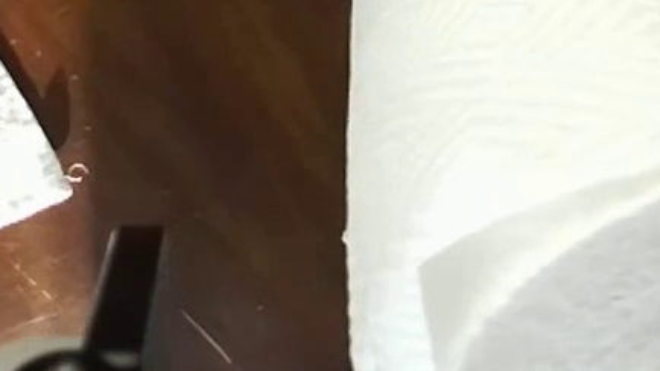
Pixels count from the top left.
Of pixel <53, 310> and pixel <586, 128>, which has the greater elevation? pixel <586, 128>
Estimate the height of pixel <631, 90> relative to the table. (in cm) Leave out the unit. 25.2
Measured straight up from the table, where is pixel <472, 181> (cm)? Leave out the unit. 25.9
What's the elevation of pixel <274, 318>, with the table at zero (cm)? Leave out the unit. 0.0
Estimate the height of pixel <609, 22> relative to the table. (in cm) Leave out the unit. 22.3
